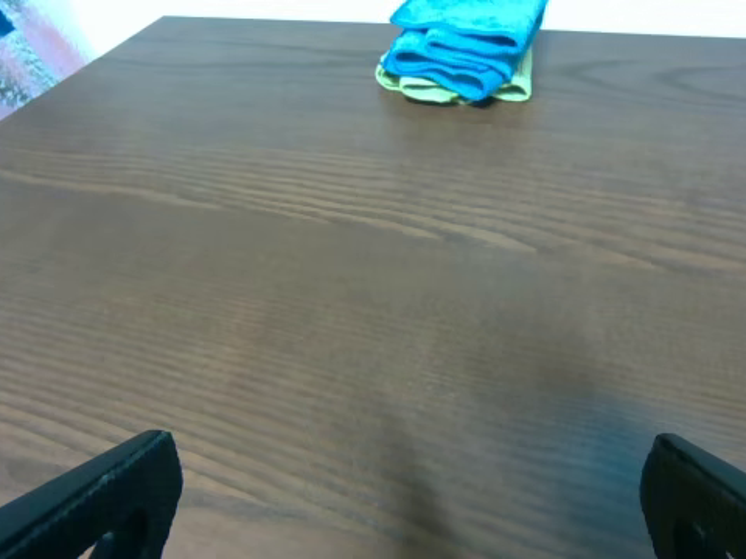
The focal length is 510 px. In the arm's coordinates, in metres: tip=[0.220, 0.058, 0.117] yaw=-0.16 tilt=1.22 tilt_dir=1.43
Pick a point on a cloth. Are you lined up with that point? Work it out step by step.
Cloth: at (460, 44)
Going straight down, the gripper lands: below the picture
Gap right in the picture ≈ 0.039 m
Gap up in the picture ≈ 0.385 m
Picture right, in the arm's axes = (cos(yaw), sin(yaw)) = (cos(-0.16), sin(-0.16)) = (0.987, -0.159)
Picture up, in the arm's axes = (-sin(yaw), cos(yaw)) = (0.159, 0.987)
Move = gap right · picture right + gap up · picture up = 0.039 · (0.987, -0.159) + 0.385 · (0.159, 0.987) = (0.100, 0.374) m
Goal = tip + move = (0.220, 0.058) + (0.100, 0.374) = (0.320, 0.432) m
Length of the move = √(0.100² + 0.374²) = 0.387 m
Lined up (within 0.02 m)? 0.387 ≥ 0.02, so no
